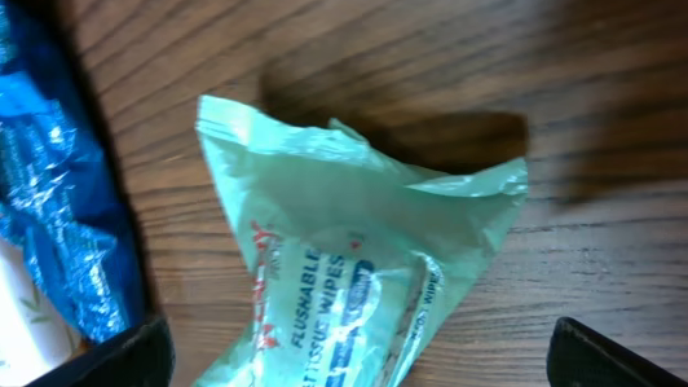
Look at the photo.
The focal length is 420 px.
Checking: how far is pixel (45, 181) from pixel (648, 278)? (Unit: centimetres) approximately 20.3 centimetres
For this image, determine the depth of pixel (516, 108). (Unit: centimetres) approximately 10.1 centimetres
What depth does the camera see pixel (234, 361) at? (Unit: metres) approximately 0.143 metres
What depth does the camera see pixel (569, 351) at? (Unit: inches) approximately 3.3 inches
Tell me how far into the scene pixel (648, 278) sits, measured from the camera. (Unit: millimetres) approximately 109 millimetres
